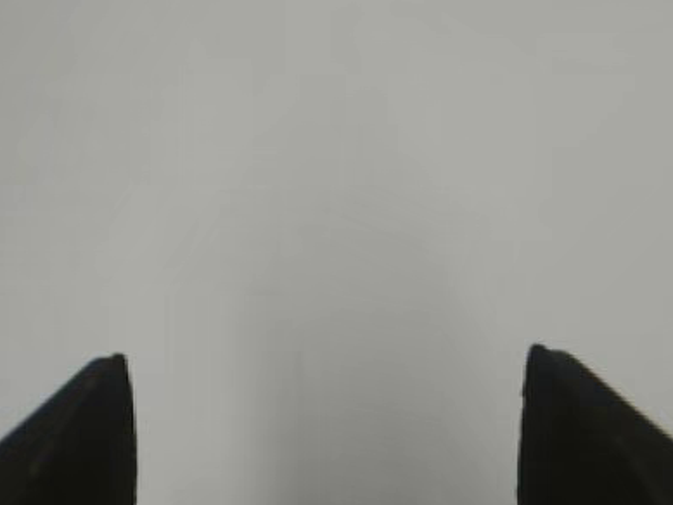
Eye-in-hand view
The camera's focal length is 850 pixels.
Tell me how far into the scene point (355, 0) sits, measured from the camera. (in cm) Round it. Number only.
48
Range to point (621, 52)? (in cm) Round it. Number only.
46
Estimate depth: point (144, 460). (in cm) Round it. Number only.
34
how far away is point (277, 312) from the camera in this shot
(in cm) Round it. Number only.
37
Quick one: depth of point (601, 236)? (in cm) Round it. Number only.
40
